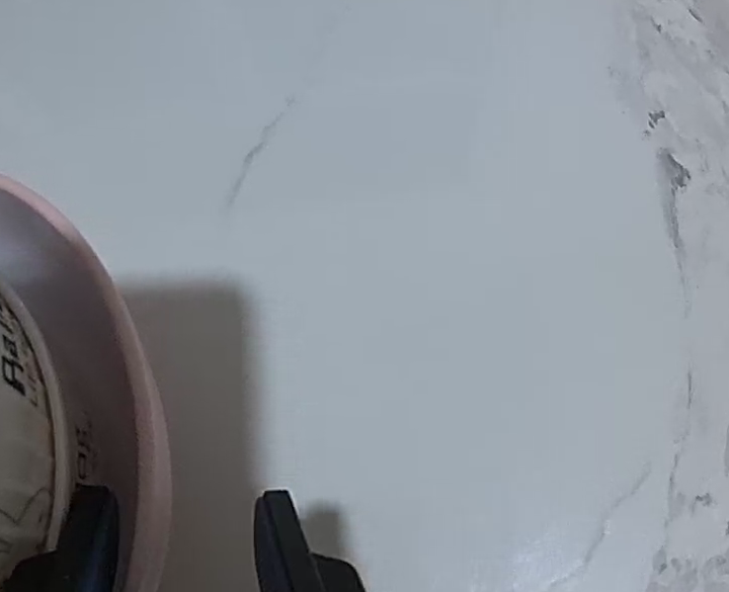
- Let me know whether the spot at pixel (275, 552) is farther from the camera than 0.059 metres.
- Yes
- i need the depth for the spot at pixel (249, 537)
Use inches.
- The spot at pixel (249, 537) appears at a camera distance of 6.6 inches.
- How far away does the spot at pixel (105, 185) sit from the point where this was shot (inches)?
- The camera sees the spot at pixel (105, 185) at a depth of 8.2 inches.
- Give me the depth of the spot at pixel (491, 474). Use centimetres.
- The depth of the spot at pixel (491, 474) is 17.8 centimetres.
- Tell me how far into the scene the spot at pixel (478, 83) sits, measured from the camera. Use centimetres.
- The spot at pixel (478, 83) is at a depth of 22.9 centimetres.
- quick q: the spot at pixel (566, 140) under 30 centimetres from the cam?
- Yes
